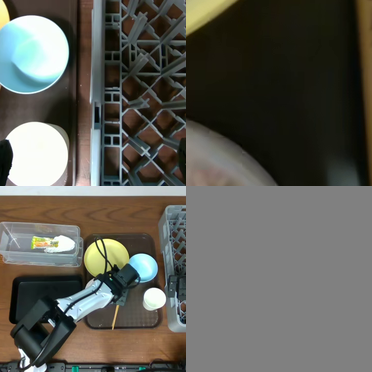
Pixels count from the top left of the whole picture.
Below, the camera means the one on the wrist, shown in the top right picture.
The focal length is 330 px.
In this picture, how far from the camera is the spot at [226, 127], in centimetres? about 10.2cm
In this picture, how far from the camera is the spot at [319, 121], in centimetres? about 10.1cm
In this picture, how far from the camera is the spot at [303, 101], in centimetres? about 10.0cm
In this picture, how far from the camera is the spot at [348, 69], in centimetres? about 9.9cm
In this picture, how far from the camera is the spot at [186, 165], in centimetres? about 9.0cm
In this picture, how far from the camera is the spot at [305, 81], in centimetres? about 10.0cm
